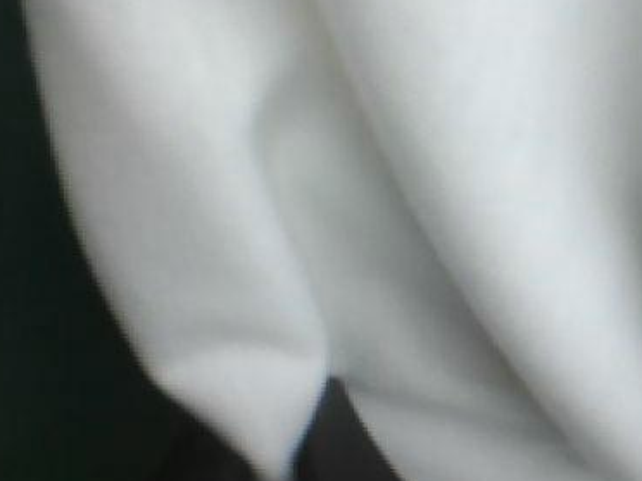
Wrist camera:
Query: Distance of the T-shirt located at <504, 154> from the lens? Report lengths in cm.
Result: 10.3
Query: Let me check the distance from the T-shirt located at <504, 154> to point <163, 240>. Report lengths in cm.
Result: 4.2
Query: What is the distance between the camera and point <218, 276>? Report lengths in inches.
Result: 4.0
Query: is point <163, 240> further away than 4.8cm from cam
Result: Yes
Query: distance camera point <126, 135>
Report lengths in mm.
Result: 95
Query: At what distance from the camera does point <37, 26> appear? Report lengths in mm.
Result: 90
